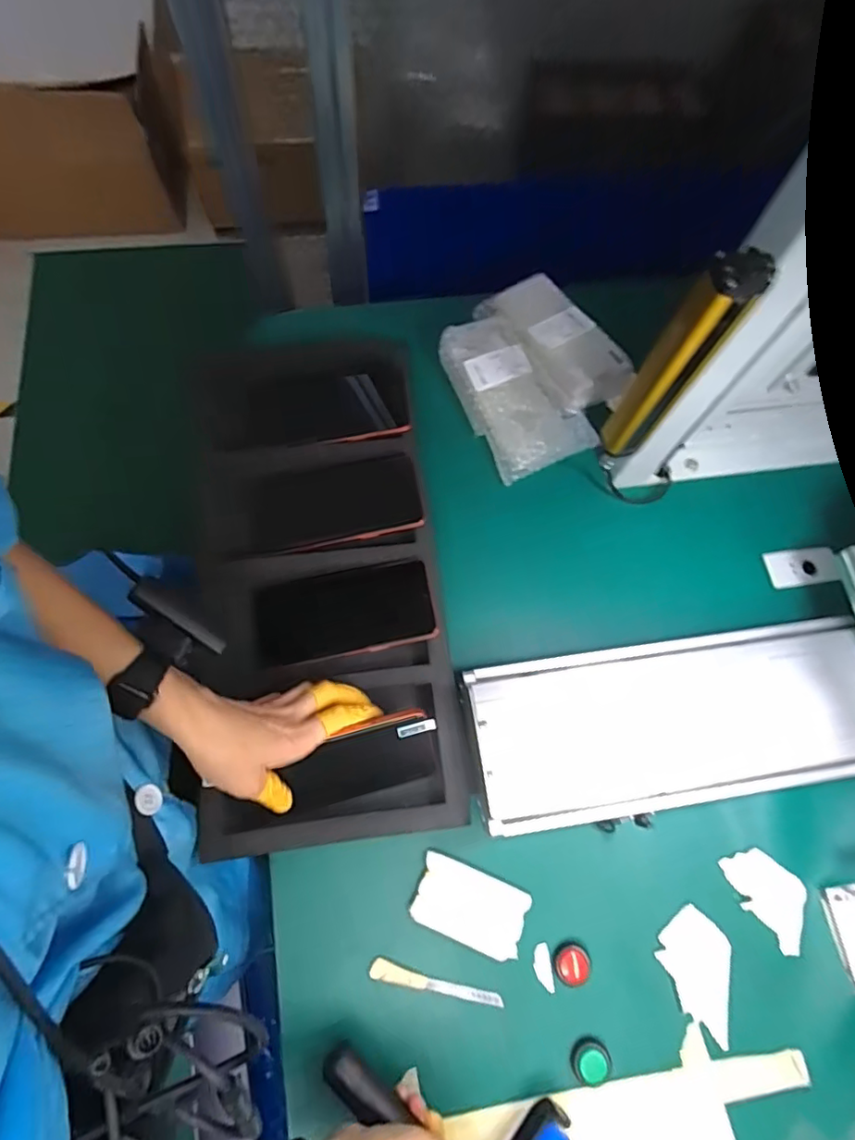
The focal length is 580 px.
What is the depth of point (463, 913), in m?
0.49
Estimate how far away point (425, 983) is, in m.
0.48
